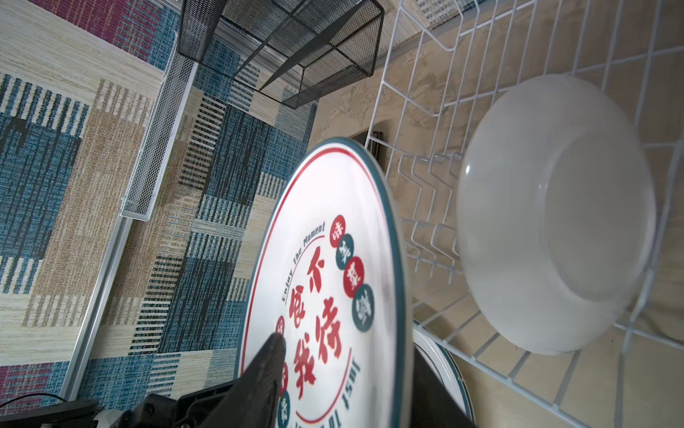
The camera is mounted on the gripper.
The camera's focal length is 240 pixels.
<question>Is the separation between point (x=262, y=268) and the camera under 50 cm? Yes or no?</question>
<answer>yes</answer>
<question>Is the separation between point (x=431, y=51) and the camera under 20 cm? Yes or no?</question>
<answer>no</answer>
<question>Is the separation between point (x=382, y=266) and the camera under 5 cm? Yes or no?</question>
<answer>no</answer>
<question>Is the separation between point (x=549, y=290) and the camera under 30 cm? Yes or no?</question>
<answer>yes</answer>
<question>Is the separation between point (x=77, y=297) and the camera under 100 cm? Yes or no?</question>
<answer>yes</answer>
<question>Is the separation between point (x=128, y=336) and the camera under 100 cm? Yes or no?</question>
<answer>yes</answer>
